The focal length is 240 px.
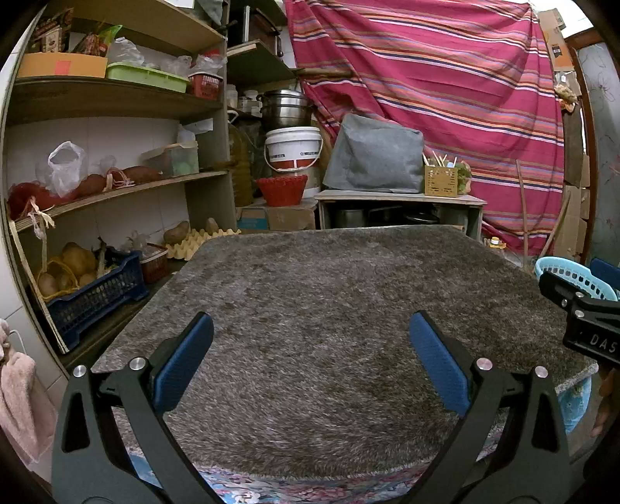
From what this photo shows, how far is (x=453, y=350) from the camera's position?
7.2 cm

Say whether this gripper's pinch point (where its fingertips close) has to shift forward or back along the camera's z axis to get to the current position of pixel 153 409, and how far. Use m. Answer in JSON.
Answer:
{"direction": "back", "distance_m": 0.084}

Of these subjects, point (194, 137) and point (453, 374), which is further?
point (194, 137)

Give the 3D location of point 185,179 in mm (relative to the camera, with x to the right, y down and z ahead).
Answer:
(-399, -217, 673)

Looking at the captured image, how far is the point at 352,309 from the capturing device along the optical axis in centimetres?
32.1

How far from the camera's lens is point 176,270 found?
699 millimetres

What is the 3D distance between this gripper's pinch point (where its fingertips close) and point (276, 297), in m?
0.243

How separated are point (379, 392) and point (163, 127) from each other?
1.111 metres

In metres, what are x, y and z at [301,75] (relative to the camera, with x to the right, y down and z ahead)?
(-0.053, -1.044, 1.182)

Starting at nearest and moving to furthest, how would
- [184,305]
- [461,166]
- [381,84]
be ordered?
1. [184,305]
2. [461,166]
3. [381,84]

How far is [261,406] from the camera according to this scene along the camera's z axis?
0.180 metres

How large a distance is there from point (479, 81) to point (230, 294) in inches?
63.45

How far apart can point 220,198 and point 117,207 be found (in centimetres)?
44.8

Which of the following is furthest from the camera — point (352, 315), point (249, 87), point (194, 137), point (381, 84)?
point (249, 87)

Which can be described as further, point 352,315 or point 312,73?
point 312,73

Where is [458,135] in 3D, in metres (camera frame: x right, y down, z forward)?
(0.851, -0.636, 1.064)

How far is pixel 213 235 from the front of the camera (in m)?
0.935

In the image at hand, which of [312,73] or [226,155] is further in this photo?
[312,73]

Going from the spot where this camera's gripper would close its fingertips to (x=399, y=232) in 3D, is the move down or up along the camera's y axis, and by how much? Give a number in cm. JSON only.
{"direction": "up", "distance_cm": 7.5}

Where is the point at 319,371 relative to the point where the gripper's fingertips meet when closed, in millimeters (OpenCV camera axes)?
(10, 91, 88)

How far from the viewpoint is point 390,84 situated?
1.055 m

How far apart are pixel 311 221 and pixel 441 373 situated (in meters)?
0.852

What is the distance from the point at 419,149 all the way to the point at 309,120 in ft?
1.983

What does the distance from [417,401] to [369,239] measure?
443mm

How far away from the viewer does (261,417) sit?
16.8 centimetres

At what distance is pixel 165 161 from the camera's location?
67.0cm

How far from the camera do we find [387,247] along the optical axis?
0.531 m
